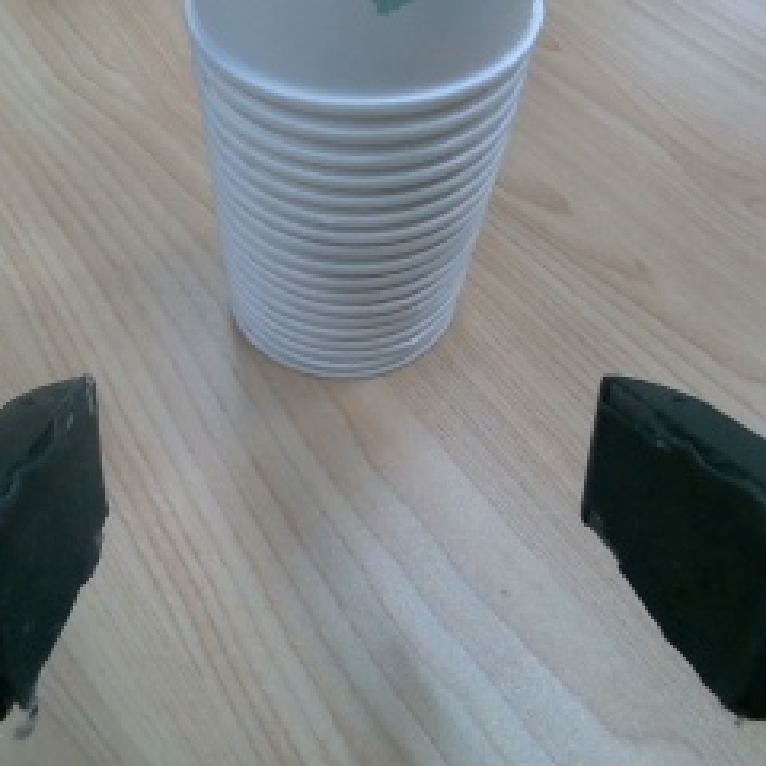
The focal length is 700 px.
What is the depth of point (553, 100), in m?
0.267
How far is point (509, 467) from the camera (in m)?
0.190
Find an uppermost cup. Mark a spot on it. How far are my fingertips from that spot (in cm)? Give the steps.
Where the fingertips would meet: pixel (344, 422), depth ≈ 11.2 cm
Uppermost cup: pixel (333, 55), depth ≈ 11.9 cm
Ahead = object depth − fingertip depth = 11.9 − 11.2 = 0.7 cm
Right of the fingertips ≈ -0.1 cm
Down from the fingertips ≈ -6.3 cm
Distance = √(ahead² + right² + down²) = √(0.7² + (-0.1)² + (-6.3)²) = 6.3 cm
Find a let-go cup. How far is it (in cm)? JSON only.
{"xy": [359, 87], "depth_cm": 12.3}
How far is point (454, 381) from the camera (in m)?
0.204
